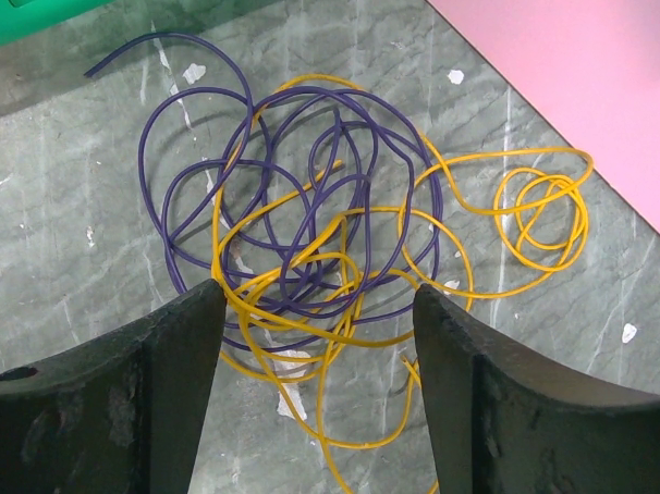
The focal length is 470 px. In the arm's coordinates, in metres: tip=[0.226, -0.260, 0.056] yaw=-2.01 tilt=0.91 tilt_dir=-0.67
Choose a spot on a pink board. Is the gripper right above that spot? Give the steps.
Pink board: at (647, 58)
Where the gripper would land: (297, 280)
Error right in the picture ≈ 0.178 m
Error up in the picture ≈ 0.107 m
Picture right, in the arm's axes = (cos(yaw), sin(yaw)) = (cos(-2.01), sin(-2.01)) = (-0.425, -0.905)
Picture up, in the arm's axes = (-sin(yaw), cos(yaw)) = (0.905, -0.425)
Move = error right × picture right + error up × picture up = 0.178 × (-0.425, -0.905) + 0.107 × (0.905, -0.425) = (0.021, -0.207) m
New position = tip + move = (0.226, -0.260) + (0.021, -0.207) = (0.247, -0.467) m
Length of the move = √(0.021² + (-0.207)²) = 0.208 m
Lined up (within 0.02 m)? 0.208 ≥ 0.02, so no
